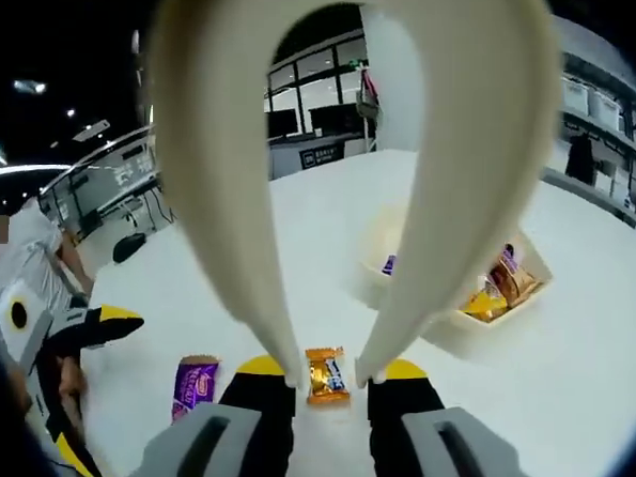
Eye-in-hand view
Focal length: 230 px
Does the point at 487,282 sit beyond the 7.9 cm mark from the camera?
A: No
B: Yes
B
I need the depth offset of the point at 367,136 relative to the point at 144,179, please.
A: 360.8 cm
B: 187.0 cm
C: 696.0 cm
B
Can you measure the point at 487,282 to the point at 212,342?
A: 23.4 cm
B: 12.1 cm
A
